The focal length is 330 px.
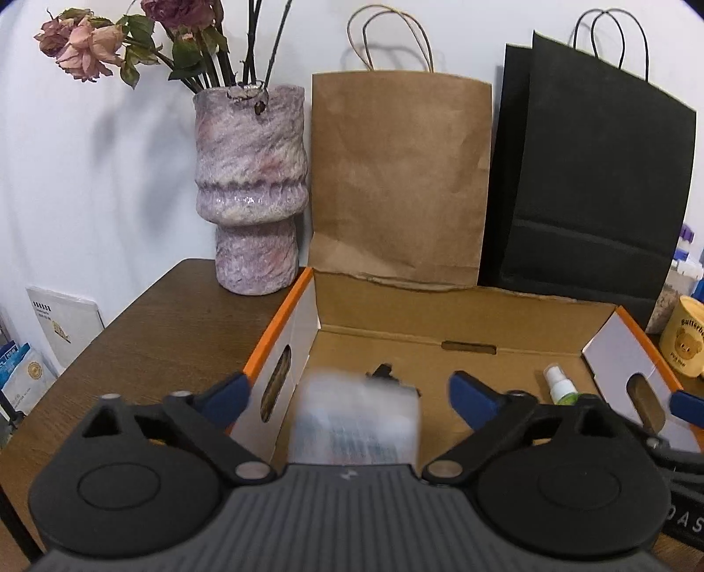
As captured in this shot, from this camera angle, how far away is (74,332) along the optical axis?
2.215ft

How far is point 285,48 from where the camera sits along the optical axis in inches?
12.93

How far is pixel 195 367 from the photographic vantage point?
0.899 ft

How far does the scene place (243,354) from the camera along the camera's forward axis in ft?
0.97

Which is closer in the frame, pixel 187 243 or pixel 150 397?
pixel 150 397

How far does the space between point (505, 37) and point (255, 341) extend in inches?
18.26

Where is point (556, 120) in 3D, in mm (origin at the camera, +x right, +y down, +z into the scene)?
(200, -168, 238)

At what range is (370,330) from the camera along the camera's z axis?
0.32 metres

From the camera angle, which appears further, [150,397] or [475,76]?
[475,76]

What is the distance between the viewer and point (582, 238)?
285mm

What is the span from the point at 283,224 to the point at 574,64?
1.216ft

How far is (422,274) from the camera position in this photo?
1.206 ft

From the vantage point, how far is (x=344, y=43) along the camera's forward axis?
320mm

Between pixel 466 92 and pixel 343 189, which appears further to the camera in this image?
pixel 343 189

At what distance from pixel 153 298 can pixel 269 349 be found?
26.4 centimetres

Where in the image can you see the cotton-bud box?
[356, 422]

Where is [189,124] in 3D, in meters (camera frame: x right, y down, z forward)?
(-0.237, -0.250, 0.396)

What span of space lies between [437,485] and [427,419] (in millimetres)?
198
